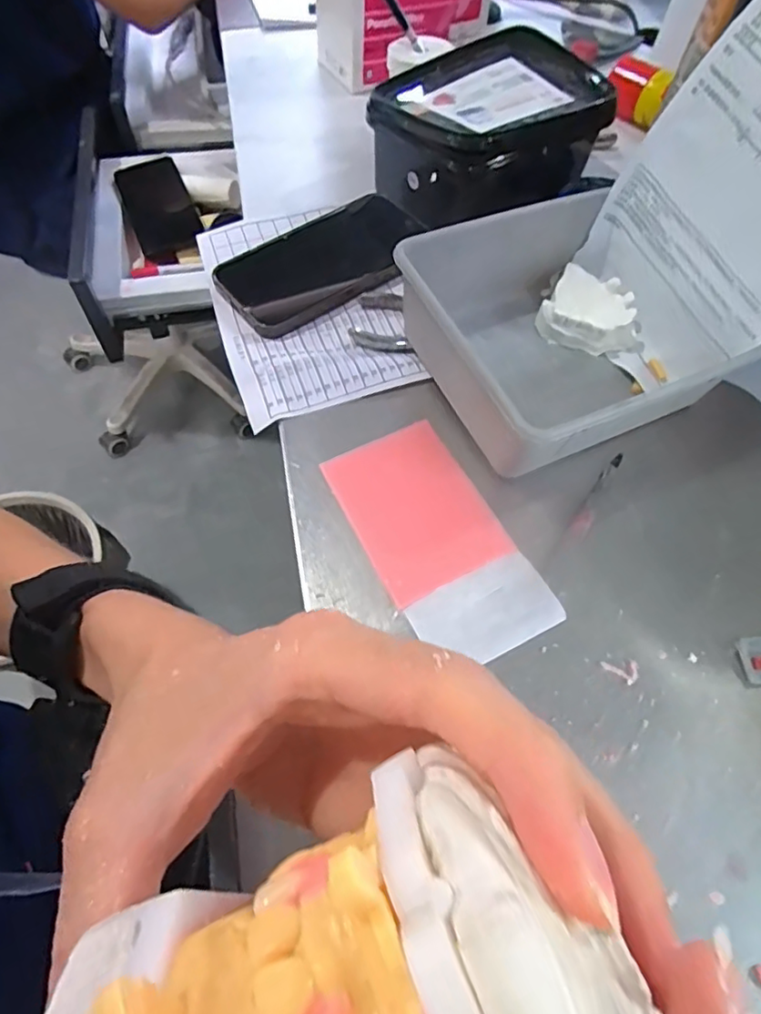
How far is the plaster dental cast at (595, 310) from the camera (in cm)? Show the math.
Endpoints: (534, 322), (638, 322)
True span: about 7.1 cm
Apparent span = 638 - 534 = 104 px
Focal length: about 580 px
Depth = focal length * true span / apparent span = 580 * 7.1 / 104 = 39.6 cm
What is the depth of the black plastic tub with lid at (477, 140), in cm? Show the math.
Endpoints: (375, 166), (613, 87)
True span: about 20.6 cm
Apparent span = sqrt((613 - 375)^2 + (166 - 87)^2) = 251 px
Depth = focal length * true span / apparent span = 580 * 20.6 / 251 = 47.6 cm
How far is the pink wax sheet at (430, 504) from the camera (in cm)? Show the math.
Endpoints: (378, 440), (456, 580)
True span: about 9.2 cm
Apparent span = sqrt((456 - 378)^2 + (580 - 440)^2) = 160 px
Depth = focal length * true span / apparent span = 580 * 9.2 / 160 = 33.4 cm
